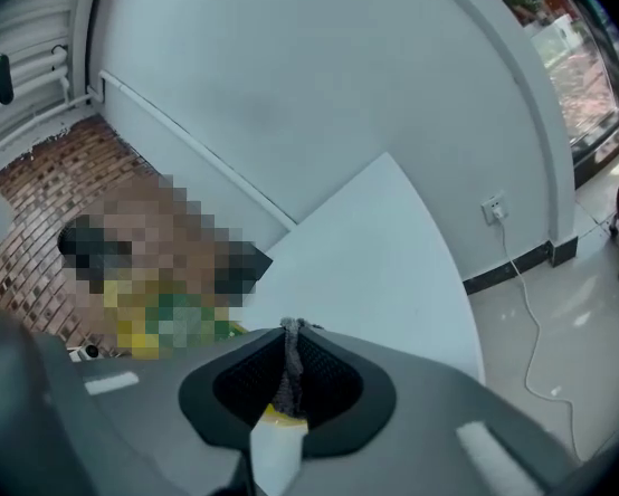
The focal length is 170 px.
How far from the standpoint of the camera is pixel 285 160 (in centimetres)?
49.8

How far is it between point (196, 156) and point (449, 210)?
95.4 cm

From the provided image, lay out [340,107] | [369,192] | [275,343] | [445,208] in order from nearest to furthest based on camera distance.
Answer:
[275,343] < [369,192] < [340,107] < [445,208]

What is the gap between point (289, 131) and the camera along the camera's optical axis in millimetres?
429

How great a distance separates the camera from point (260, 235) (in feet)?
2.54

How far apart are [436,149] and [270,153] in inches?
18.76

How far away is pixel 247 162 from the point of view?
0.54 metres

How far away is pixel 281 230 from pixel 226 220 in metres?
0.32

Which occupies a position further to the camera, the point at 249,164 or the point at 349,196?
the point at 249,164

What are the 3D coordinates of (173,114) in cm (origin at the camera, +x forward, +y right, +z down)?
(45.3, -54.7, -55.4)

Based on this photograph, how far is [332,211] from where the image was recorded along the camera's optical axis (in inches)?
16.16

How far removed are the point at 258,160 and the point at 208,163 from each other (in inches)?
9.98

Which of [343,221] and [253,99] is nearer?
[343,221]

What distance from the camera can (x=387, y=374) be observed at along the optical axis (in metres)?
0.06

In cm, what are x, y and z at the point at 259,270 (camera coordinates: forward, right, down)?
(49.5, -15.1, 7.0)

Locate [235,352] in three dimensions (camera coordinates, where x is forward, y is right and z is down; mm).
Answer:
(70, -36, 51)

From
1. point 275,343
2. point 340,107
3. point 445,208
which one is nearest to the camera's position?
point 275,343

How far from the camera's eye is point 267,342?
8.5 cm

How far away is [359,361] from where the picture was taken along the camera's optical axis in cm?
6.6

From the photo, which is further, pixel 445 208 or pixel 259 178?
pixel 259 178

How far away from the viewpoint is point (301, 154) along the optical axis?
471 mm

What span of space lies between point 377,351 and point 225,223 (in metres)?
0.89

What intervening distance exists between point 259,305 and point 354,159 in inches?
17.79
